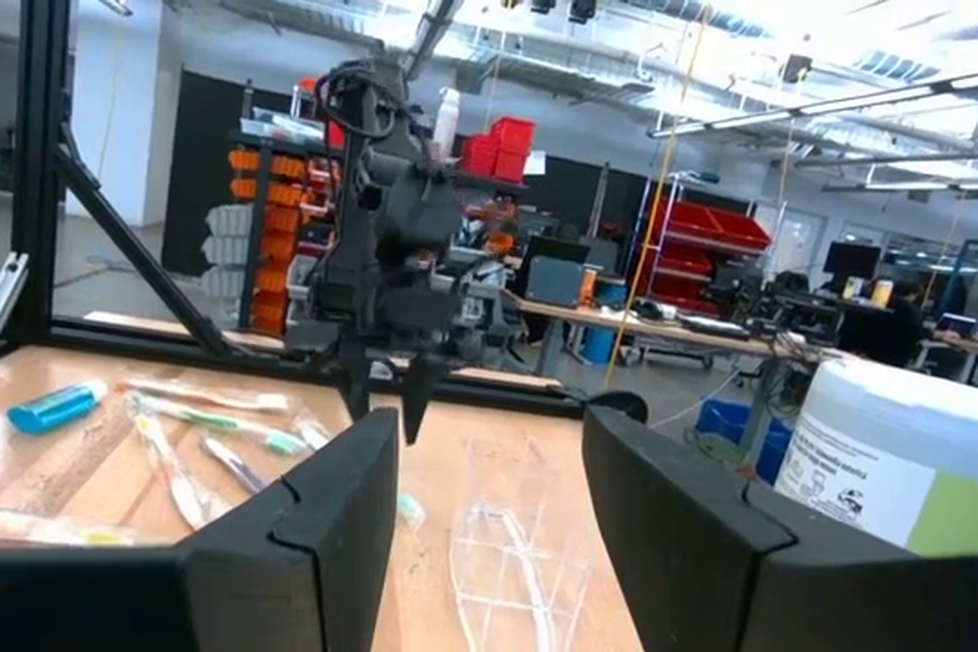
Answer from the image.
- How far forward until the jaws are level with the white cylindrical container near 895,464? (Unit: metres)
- 0.138 metres
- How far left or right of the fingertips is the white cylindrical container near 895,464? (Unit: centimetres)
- right: 20.7 centimetres
